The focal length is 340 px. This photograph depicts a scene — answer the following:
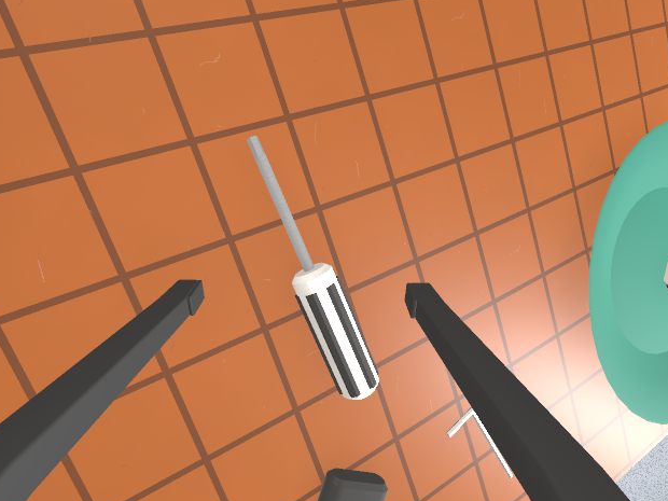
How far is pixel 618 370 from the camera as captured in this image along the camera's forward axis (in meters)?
0.281

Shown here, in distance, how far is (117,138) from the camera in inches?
6.32

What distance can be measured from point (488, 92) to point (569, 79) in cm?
8.3

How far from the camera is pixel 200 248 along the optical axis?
0.176 metres

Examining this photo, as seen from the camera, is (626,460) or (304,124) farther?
(626,460)

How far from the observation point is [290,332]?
0.195 m

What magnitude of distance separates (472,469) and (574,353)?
0.417ft

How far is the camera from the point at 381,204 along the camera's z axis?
0.699ft

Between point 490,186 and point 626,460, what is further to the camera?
point 626,460

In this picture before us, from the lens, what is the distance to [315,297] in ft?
0.572

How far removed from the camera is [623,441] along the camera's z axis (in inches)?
12.31

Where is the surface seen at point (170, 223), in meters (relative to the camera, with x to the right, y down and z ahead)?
(-0.081, -0.013, 0.170)

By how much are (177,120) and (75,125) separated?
0.043 metres

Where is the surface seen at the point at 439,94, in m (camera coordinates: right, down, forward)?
(0.068, -0.101, 0.225)

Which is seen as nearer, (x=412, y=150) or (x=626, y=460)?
(x=412, y=150)

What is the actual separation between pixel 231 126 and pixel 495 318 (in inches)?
8.54

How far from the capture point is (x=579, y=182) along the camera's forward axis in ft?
0.911
